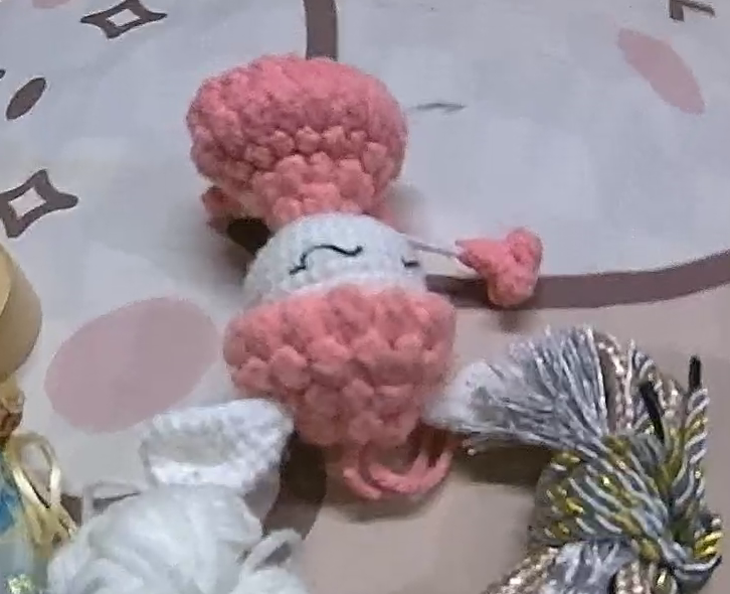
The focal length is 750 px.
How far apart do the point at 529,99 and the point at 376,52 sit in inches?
2.28

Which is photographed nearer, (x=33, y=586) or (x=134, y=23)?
(x=33, y=586)

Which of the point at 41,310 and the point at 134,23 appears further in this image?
the point at 134,23

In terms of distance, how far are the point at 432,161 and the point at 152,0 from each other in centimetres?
14.2

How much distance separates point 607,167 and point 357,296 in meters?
0.133

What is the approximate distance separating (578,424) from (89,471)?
12.8 cm

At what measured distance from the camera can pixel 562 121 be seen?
0.852 ft

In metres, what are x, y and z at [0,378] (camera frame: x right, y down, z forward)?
(-0.107, 0.021, 0.202)

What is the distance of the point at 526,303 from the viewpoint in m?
0.220

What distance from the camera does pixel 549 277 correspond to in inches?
8.87

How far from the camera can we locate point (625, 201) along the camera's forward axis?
0.243 m

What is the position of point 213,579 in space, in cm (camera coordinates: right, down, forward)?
(-2.6, 4.9, 12.2)

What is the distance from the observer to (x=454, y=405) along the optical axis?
0.602 feet

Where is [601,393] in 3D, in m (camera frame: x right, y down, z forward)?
(0.057, 0.021, 0.174)

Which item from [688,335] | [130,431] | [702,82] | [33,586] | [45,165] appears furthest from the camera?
[702,82]

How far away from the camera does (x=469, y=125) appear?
0.255 meters

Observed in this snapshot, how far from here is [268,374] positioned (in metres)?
0.164

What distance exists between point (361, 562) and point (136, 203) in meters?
0.134

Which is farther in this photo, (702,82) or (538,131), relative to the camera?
(702,82)

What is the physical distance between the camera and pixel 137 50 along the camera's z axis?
0.902 ft

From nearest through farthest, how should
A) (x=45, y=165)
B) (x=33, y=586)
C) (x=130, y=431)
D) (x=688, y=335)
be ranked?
(x=33, y=586), (x=130, y=431), (x=688, y=335), (x=45, y=165)

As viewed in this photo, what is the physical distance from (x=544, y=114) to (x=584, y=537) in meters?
0.159

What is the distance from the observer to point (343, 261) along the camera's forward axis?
168mm
